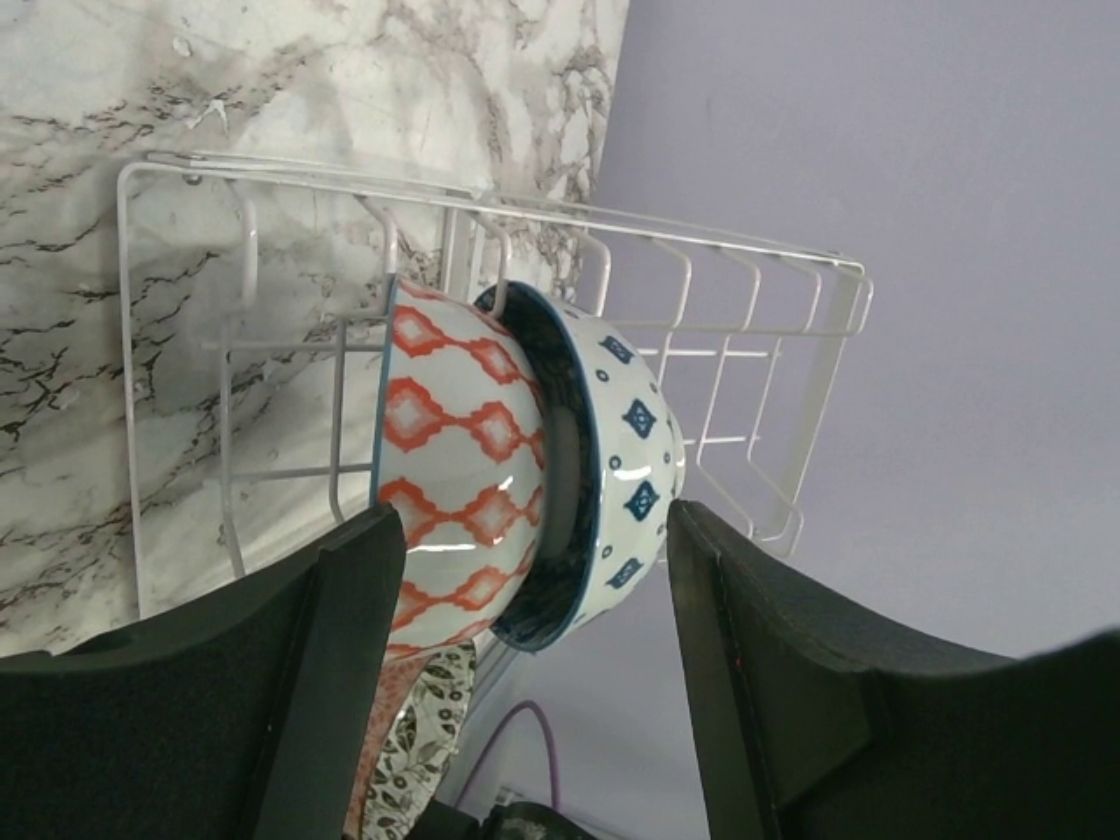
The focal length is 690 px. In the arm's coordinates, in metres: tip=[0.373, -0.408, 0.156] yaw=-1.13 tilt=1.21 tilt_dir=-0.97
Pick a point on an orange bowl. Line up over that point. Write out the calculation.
Orange bowl: pixel (459, 473)
Where the gripper would land: (434, 486)
Offset right in the picture ≈ 0.005 m
Offset up in the picture ≈ 0.000 m
Picture right, in the arm's axes = (cos(yaw), sin(yaw)) = (cos(-1.13), sin(-1.13)) = (0.427, -0.904)
Picture up, in the arm's axes = (-sin(yaw), cos(yaw)) = (0.904, 0.427)
Move = offset right × picture right + offset up × picture up = 0.005 × (0.427, -0.904) + 0.000 × (0.904, 0.427) = (0.002, -0.005) m
New position = tip + move = (0.373, -0.408) + (0.002, -0.005) = (0.375, -0.413) m
Distance to move = √(0.002² + (-0.005)²) = 0.005 m
Lined up already (within 0.02 m)? 0.005 < 0.02, so yes
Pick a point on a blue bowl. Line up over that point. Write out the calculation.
Blue bowl: pixel (622, 459)
Where the gripper would land: (434, 486)
Offset right in the picture ≈ 0.037 m
Offset up in the picture ≈ -0.014 m (measured parallel to the ground, though from here the point appears above the landing spot)
Picture right, in the arm's axes = (cos(yaw), sin(yaw)) = (cos(-1.13), sin(-1.13)) = (0.427, -0.904)
Picture up, in the arm's axes = (-sin(yaw), cos(yaw)) = (0.904, 0.427)
Move = offset right × picture right + offset up × picture up = 0.037 × (0.427, -0.904) + (-0.014) × (0.904, 0.427) = (0.003, -0.039) m
New position = tip + move = (0.373, -0.408) + (0.003, -0.039) = (0.376, -0.447) m
Distance to move = √(0.003² + (-0.039)²) = 0.039 m
Lined up already (within 0.02 m)? 0.039 ≥ 0.02, so no
